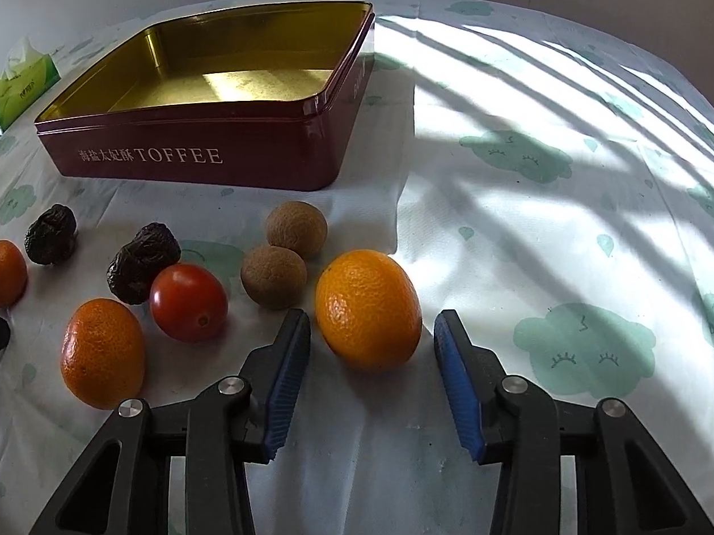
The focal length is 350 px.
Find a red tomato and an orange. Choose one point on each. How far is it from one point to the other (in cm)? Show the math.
Red tomato: pixel (188, 304), depth ≈ 10.7 cm
Orange: pixel (367, 304), depth ≈ 10.2 cm
Offset in the image plane ≈ 6.2 cm
Depth offset = 10.7 − 10.2 = 0.5 cm
Total distance = √(offset in the image plane² + depth offset²) = √(6.2² + 0.5²) = 6.2 cm
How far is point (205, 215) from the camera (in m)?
0.163
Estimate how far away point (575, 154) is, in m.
0.197
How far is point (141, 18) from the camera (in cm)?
46.4
